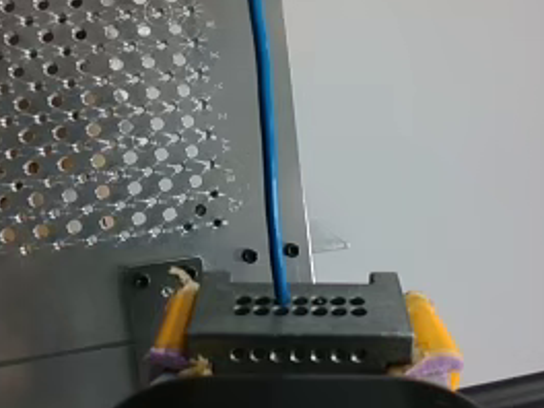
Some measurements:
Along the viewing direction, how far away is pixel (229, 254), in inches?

approx. 17 in

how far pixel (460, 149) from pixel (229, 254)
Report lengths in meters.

approx. 0.68 m

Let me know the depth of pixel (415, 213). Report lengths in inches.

approx. 39 in

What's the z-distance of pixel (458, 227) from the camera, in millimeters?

approx. 1009 mm

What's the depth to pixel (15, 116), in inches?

approx. 16 in

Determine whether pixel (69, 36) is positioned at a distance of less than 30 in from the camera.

yep

